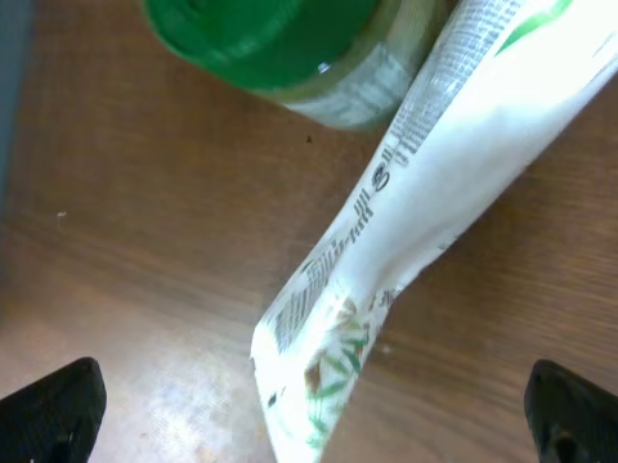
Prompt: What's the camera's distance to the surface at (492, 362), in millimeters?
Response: around 145 millimeters

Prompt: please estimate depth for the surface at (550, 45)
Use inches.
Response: around 3.8 inches

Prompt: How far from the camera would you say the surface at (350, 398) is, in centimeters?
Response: around 17.3 centimeters

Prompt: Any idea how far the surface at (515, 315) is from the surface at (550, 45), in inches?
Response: around 3.4 inches

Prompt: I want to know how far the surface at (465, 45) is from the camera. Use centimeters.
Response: around 10.2 centimeters

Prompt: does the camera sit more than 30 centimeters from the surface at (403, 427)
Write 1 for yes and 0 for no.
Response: 0

